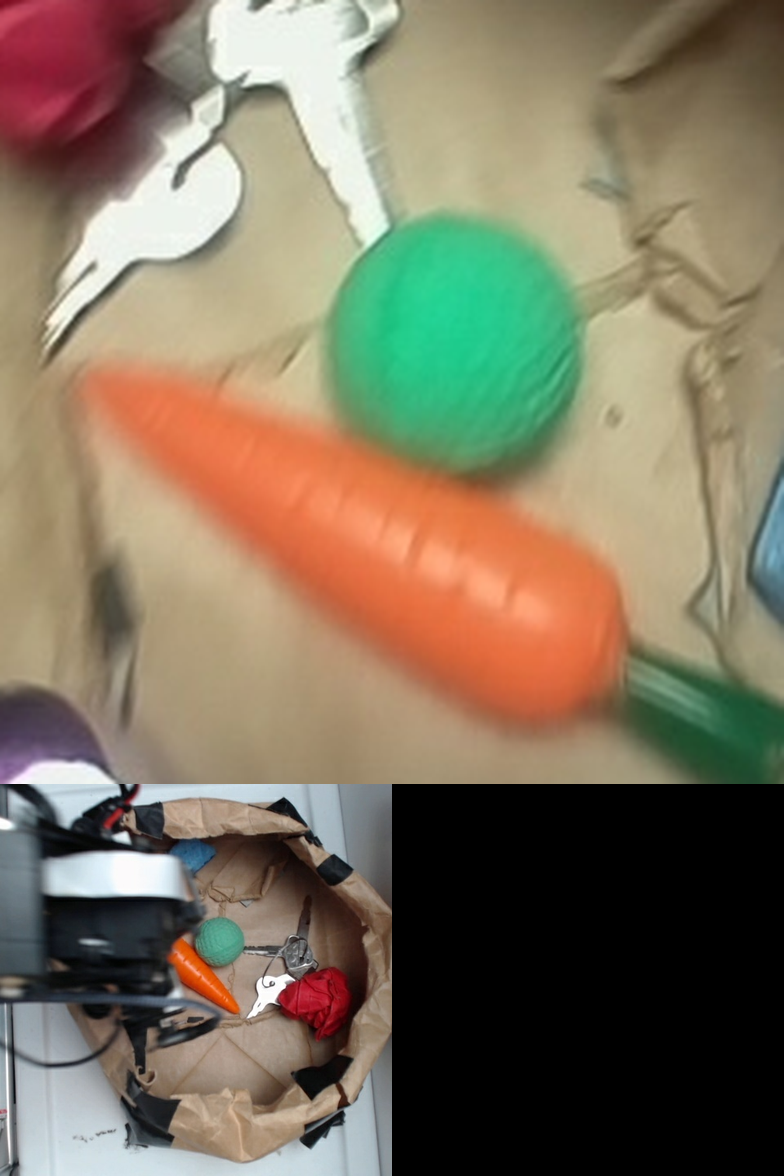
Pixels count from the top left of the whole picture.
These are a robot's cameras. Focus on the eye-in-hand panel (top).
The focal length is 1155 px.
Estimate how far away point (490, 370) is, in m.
0.176
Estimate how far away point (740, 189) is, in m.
0.218
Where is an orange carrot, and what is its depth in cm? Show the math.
Pixel: (363, 534)
Opposite edges: (82, 373), (621, 681)
Apparent size = sqrt((621 - 82)^2 + (681 - 373)^2) = 621 px
Actual size ≈ 10.3 cm
Distance from the camera = focal length * actual size / apparent size = 1155 * 10.3 / 621 = 19.2 cm
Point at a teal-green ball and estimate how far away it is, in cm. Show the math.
Pixel: (455, 342)
Opposite edges: (336, 302), (575, 382)
Apparent size = sqrt((575 - 336)^2 + (382 - 302)^2) = 252 px
Actual size ≈ 3.9 cm
Distance from the camera = focal length * actual size / apparent size = 1155 * 3.9 / 252 = 17.9 cm
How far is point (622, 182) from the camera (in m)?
0.214
